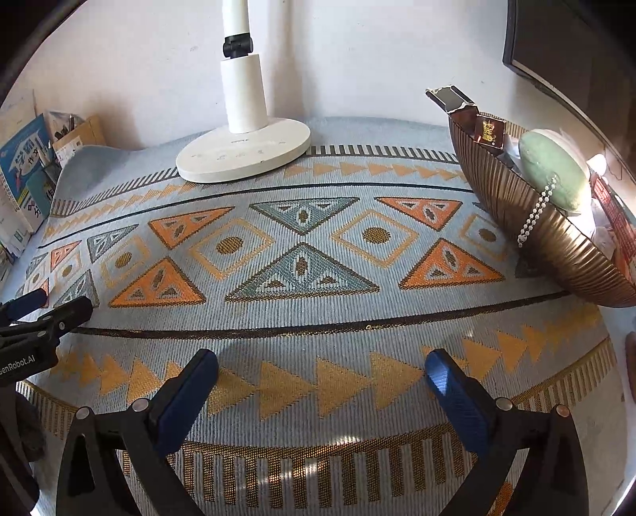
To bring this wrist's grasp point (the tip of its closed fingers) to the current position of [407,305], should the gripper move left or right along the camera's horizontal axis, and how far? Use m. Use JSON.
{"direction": "right", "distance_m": 0.051}

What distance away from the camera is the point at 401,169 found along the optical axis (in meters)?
0.235

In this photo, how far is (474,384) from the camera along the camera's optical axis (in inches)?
2.99

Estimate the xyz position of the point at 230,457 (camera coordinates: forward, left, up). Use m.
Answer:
(0.087, 0.042, -0.084)

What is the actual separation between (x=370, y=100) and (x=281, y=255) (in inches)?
10.84

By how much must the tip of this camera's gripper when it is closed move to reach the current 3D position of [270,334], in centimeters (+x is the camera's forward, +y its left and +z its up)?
(0.1, 2.8, 0.6)

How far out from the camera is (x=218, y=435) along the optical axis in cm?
9.5

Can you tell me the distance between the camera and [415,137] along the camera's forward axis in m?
0.291

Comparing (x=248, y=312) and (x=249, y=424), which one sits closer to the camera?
(x=249, y=424)

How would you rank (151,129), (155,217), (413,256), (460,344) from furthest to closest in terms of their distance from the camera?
(151,129) → (155,217) → (413,256) → (460,344)

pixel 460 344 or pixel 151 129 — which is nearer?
pixel 460 344

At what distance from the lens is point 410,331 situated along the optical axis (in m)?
0.130

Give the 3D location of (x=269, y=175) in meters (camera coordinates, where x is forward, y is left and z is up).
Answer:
(0.228, 0.050, 0.104)

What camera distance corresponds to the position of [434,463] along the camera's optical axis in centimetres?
8.2

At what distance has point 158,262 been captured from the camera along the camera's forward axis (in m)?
0.167

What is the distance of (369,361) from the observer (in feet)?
0.393

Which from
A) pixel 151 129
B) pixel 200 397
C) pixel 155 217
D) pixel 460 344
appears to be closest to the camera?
pixel 200 397

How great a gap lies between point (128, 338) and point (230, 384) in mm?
86

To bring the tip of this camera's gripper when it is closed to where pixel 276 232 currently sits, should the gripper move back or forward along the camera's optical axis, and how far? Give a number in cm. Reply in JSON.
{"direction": "forward", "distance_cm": 5.2}

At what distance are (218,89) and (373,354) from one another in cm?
40.0

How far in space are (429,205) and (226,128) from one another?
292 mm

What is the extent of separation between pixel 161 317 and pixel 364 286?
0.134 metres

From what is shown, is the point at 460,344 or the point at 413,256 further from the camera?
the point at 413,256

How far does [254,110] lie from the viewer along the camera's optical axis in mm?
242

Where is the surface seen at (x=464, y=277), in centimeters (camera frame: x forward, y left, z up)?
(15.1, -10.1, 0.1)

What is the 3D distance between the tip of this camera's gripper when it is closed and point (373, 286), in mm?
49

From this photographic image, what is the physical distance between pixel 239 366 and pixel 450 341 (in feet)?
0.384
